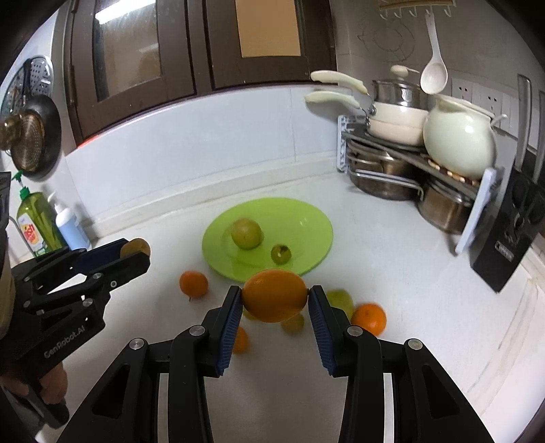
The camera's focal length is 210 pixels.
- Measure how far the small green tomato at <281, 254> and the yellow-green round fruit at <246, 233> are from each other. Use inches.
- Looks like 2.5 in.
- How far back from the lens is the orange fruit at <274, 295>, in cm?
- It's 11.1 cm away.
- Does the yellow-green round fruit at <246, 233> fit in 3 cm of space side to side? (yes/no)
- no
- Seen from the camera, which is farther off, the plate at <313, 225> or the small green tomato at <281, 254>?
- It's the plate.
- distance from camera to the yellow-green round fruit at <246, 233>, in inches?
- 12.5 in.
